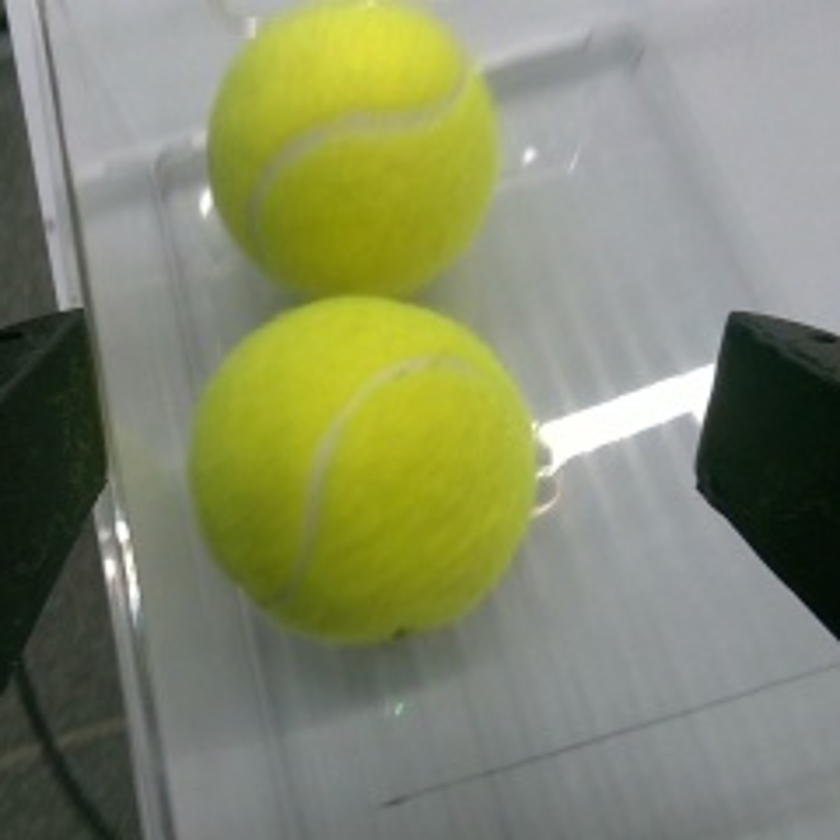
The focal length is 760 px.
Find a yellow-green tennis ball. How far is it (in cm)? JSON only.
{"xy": [362, 456], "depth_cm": 12.4}
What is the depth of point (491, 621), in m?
0.176
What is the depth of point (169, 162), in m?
0.227
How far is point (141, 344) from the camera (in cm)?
20.8
